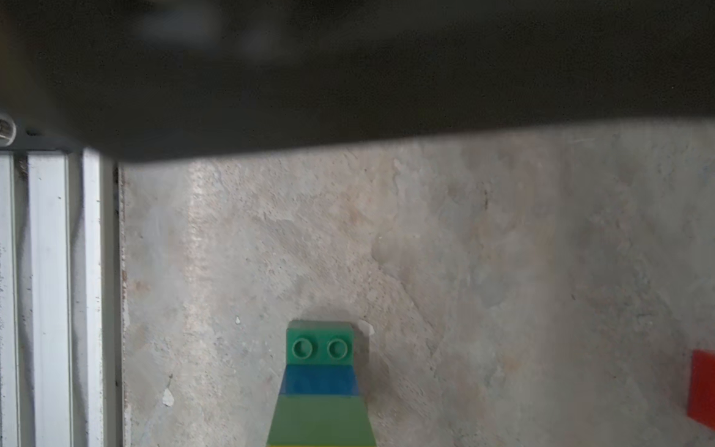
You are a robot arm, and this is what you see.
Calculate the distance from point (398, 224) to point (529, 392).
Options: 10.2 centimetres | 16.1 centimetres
10.2 centimetres
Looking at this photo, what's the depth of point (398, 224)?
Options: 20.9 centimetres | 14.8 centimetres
20.9 centimetres
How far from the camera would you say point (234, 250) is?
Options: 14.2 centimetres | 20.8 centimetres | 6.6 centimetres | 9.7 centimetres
20.8 centimetres
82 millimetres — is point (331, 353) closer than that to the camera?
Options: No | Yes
No
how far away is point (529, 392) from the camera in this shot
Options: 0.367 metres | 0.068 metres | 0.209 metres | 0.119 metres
0.209 metres
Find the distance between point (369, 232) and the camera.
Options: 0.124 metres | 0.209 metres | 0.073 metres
0.209 metres
